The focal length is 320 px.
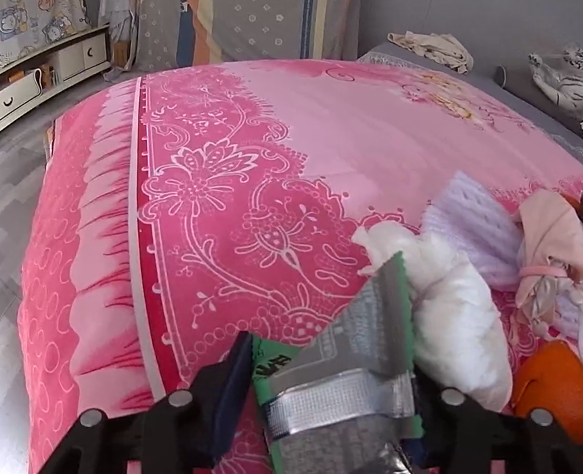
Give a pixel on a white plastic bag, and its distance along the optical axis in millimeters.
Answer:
[448, 322], 88 millimeters

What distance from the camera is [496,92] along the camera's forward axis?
4.265 ft

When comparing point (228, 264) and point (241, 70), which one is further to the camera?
point (241, 70)

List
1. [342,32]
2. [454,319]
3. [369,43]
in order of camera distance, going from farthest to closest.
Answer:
[369,43] → [342,32] → [454,319]

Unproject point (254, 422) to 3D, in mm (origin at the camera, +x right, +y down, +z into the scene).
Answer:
(-14, 65, 97)

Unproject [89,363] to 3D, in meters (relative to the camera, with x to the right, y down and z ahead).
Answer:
(-0.086, 0.050, 0.104)

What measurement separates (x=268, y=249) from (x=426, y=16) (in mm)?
2310

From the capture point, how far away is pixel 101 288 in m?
0.129

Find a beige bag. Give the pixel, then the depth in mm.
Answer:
[553,246], 111 mm

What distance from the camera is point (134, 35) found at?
6.183ft

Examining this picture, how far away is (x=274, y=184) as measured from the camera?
0.644 feet

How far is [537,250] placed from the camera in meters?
0.121

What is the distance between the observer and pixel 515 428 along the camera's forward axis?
5.6 cm

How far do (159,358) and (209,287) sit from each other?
40 millimetres

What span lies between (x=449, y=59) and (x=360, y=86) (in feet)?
4.939

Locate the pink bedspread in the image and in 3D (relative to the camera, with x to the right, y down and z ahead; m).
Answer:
(213, 200), at (-0.045, -0.022, 0.180)

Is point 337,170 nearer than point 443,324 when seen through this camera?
No

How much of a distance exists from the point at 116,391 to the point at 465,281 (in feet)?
0.446

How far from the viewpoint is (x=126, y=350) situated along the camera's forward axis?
0.363ft

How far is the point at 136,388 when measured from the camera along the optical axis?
100 mm
